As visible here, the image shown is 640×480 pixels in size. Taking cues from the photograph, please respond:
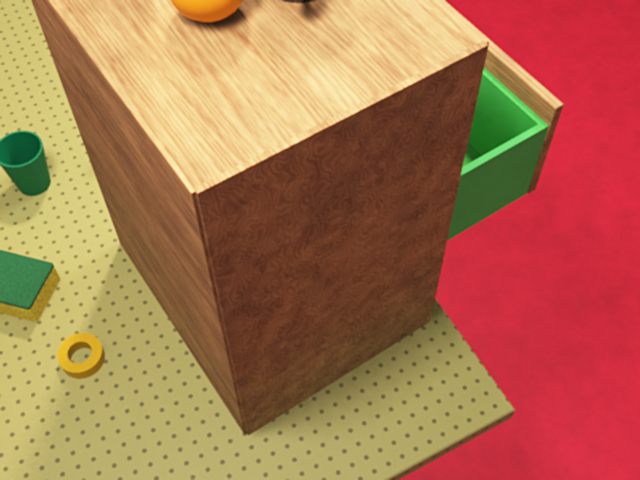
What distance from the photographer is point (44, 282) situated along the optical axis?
3.712 feet

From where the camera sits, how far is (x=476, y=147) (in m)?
1.078

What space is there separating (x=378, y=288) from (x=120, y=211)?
0.337 metres

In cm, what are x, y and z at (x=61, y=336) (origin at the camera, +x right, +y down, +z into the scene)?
(-34.8, 13.0, 112.7)

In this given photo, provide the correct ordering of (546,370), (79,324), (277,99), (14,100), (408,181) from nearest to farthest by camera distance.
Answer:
(277,99) < (408,181) < (79,324) < (14,100) < (546,370)

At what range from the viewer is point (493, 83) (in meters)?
0.979

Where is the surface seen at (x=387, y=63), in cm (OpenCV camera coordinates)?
(5.8, -15.1, 71.4)

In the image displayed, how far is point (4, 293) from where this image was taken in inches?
44.03

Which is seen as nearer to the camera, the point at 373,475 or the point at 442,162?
the point at 442,162

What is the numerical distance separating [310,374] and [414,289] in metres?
0.164

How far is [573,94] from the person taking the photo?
7.826 ft

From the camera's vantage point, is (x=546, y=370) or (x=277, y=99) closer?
(x=277, y=99)

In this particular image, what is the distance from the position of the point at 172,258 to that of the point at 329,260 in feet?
0.539

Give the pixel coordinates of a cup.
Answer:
[22,152]

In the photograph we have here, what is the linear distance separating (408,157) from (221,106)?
193mm

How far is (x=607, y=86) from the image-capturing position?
2.402 meters

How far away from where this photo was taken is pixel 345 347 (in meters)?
1.026

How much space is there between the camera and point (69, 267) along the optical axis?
1.189 m
